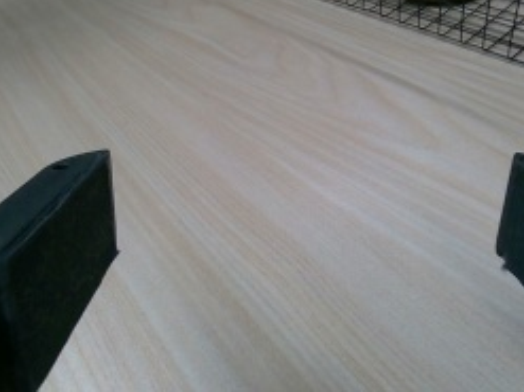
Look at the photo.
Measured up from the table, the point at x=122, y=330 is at 0 mm.
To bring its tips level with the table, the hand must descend 65 mm.
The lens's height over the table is 146 mm.
